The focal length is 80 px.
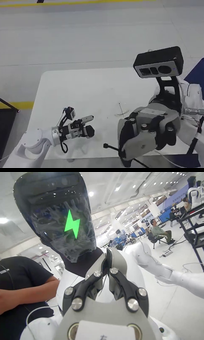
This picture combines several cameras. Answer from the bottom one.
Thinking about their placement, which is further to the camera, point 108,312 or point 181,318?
point 181,318

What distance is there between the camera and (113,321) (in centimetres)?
5.2

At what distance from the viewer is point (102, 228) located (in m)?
7.172

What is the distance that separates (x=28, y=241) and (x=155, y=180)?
9781 millimetres

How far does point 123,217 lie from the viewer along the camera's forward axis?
23.228 feet

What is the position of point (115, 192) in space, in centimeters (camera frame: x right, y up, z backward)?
(62.8, 405.0, -504.0)

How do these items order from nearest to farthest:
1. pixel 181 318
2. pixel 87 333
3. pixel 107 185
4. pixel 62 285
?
pixel 87 333
pixel 62 285
pixel 181 318
pixel 107 185

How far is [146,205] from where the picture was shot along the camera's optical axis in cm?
688.4

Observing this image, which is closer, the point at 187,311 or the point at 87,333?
the point at 87,333

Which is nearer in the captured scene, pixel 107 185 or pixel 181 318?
pixel 181 318

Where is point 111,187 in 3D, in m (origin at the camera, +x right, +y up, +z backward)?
(0.308, 3.988, -4.509)

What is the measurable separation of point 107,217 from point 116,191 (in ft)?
7.136

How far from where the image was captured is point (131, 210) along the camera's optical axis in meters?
6.892

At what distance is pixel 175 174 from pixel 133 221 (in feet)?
15.806

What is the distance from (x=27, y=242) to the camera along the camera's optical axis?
411.7 centimetres

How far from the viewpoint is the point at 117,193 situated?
516.6 centimetres

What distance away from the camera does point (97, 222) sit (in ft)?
21.959

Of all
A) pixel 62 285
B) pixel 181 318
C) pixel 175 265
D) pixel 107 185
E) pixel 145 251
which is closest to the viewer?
pixel 62 285

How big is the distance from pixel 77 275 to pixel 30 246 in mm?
5932

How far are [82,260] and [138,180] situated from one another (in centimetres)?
706.8

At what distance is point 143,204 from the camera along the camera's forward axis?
6853 millimetres

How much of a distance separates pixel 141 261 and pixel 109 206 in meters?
6.528

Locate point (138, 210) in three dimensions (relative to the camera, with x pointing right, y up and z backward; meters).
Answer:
(3.072, 3.961, -7.051)
